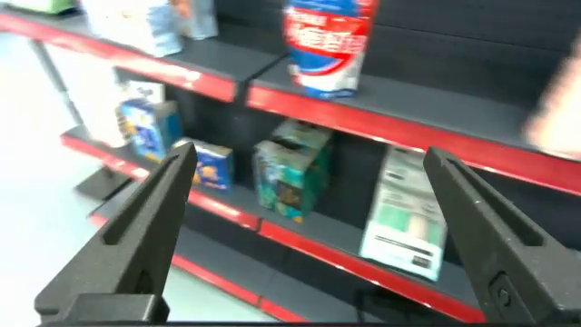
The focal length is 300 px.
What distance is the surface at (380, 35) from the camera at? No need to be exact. Looks like 66 cm.
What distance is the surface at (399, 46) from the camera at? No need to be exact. Looks like 66 cm.
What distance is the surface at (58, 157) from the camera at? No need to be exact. Looks like 160 cm.
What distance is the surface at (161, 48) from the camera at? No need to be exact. Looks like 60 cm.
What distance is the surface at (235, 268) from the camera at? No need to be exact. Looks like 101 cm.
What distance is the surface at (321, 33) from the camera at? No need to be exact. Looks like 46 cm.
